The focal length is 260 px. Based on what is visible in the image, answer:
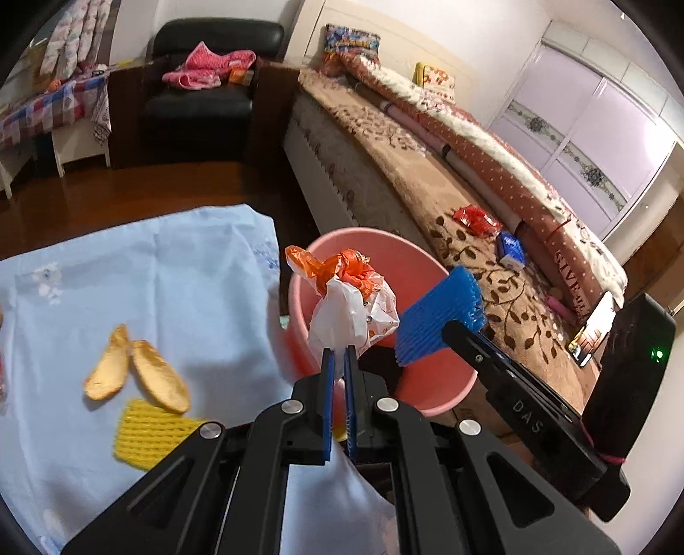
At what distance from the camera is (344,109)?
75.9 cm

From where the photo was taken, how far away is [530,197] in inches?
17.98

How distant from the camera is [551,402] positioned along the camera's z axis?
8.8 centimetres

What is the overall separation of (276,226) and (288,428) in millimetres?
1007

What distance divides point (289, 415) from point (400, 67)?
217.6 centimetres

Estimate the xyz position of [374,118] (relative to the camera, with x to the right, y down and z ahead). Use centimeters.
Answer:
(11.5, -57.9, 75.0)

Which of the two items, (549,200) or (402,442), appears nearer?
(402,442)

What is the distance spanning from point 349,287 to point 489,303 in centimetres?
35.3

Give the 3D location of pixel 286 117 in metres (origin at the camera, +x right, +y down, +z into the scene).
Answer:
(-0.258, -0.834, 1.055)

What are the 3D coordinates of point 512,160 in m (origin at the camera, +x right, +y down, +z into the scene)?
(0.443, -0.334, 0.511)

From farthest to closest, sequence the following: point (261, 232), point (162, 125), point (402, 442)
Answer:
point (162, 125) → point (261, 232) → point (402, 442)

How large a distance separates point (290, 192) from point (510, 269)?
99.8cm

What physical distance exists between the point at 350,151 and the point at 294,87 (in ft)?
2.09

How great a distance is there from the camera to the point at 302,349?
0.20 m

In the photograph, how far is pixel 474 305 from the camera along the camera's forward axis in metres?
0.17

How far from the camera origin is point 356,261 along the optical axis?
14.5 cm

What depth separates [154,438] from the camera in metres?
0.13

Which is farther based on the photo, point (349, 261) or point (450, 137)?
point (450, 137)

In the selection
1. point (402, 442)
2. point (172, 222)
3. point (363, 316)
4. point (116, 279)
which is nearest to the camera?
point (402, 442)

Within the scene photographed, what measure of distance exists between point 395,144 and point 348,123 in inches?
6.52

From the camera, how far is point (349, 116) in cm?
71.6

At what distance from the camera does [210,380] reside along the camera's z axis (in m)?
0.19
